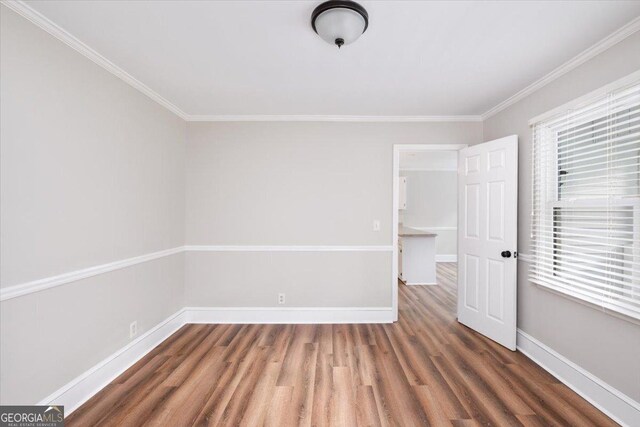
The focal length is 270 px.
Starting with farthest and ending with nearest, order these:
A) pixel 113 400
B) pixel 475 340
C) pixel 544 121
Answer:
pixel 475 340, pixel 544 121, pixel 113 400

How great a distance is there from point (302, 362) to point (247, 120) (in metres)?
2.77

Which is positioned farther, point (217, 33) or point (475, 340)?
point (475, 340)

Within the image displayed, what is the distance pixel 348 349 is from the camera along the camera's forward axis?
273cm

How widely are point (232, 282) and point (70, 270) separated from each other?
1.71 meters

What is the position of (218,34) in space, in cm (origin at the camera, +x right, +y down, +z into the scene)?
(-67, -118, 181)

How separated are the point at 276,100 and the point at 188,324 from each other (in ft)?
9.31

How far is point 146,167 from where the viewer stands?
268 centimetres

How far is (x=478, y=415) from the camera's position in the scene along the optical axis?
6.04ft

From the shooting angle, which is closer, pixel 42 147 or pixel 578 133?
pixel 42 147

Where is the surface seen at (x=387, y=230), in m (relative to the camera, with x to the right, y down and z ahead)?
(0.85, 0.21, 3.42)

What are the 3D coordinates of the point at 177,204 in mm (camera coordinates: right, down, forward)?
(-1680, -106, 3223)

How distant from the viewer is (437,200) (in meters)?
7.60

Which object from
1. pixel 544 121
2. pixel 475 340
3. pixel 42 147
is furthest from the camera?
pixel 475 340

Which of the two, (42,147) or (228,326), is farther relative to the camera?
(228,326)

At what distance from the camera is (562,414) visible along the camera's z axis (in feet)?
6.07

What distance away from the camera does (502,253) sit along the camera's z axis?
109 inches

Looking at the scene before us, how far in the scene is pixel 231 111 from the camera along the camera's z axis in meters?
3.26

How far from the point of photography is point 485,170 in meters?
3.00

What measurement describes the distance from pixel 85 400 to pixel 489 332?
11.9 ft

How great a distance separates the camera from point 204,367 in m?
2.40

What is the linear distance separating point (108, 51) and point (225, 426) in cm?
274

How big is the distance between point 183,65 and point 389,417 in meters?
3.02
